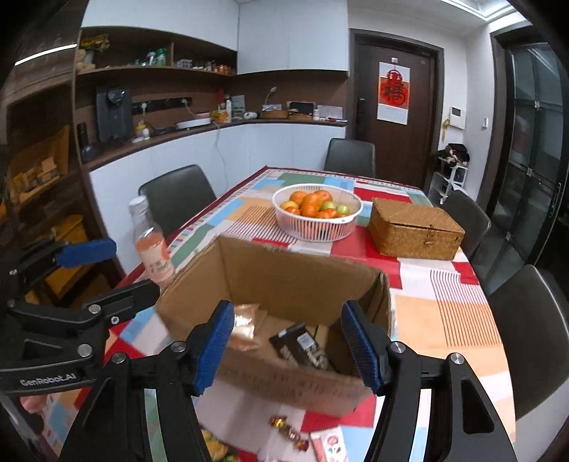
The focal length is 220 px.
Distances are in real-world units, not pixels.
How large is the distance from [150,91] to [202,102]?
680 millimetres

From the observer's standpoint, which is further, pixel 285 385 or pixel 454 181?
pixel 454 181

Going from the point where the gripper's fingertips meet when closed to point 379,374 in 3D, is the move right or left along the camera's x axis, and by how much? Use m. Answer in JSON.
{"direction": "right", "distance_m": 0.029}

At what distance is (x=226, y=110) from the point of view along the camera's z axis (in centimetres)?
153.3

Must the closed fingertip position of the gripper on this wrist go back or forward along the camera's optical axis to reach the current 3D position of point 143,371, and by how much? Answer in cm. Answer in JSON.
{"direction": "back", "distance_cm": 7.4}

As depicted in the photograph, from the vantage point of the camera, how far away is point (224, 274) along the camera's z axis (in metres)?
0.337

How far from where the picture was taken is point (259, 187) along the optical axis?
2.980ft

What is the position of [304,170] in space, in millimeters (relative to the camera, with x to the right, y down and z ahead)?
(91, -402, 1139)

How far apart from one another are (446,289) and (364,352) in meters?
0.482

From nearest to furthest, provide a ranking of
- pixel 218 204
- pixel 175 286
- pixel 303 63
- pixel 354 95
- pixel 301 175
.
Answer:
1. pixel 175 286
2. pixel 218 204
3. pixel 301 175
4. pixel 303 63
5. pixel 354 95

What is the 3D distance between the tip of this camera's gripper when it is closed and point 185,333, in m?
0.125

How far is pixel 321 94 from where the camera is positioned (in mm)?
1749

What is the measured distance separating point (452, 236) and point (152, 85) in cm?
194.4

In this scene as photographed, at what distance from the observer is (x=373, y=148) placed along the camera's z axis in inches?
59.18

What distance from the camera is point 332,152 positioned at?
156.8 cm

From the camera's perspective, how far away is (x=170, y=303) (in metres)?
0.218

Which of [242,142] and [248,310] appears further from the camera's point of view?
[242,142]

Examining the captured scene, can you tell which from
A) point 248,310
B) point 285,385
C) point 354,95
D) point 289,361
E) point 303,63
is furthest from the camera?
point 354,95

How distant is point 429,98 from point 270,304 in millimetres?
2545

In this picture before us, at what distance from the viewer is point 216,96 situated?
1825 mm

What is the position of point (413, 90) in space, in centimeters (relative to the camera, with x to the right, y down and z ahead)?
(131.2, -160.8, 157.8)

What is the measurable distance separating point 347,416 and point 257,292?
0.233 m

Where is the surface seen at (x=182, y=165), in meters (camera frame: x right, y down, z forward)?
(-0.642, -0.488, 1.173)

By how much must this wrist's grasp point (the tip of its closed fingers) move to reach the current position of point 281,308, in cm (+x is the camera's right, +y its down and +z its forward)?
(-1.1, 6.4, 20.9)

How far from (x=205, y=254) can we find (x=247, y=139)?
74.94 inches

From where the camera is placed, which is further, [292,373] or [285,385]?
[285,385]

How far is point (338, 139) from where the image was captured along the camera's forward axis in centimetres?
155.9
